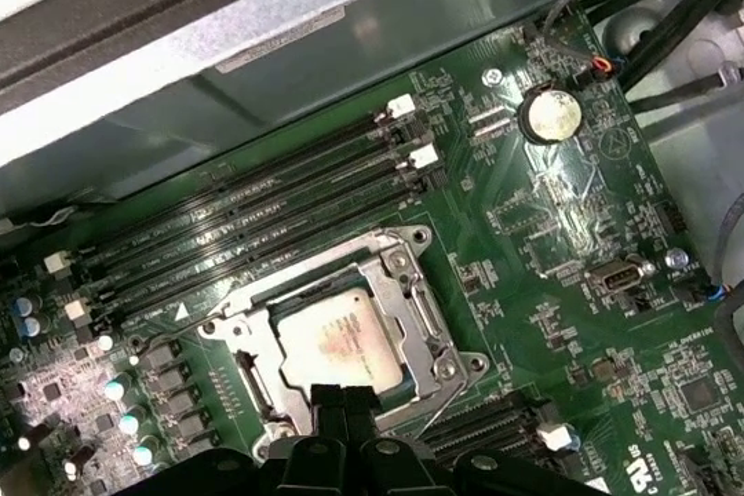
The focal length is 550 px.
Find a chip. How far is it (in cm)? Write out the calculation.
Location: (335, 342)
Endpoints: (284, 373), (384, 333)
Apparent size = √((384 − 284)² + (373 − 333)²) = 108 px
Physical size ≈ 4.3 cm
Distance from the camera = focal length × physical size / apparent size = 550 × 4.3 / 108 = 21.9 cm
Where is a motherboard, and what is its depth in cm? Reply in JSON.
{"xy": [460, 240], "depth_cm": 21.8}
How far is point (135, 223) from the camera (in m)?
0.227
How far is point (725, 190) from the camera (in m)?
0.223
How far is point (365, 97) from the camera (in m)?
0.219
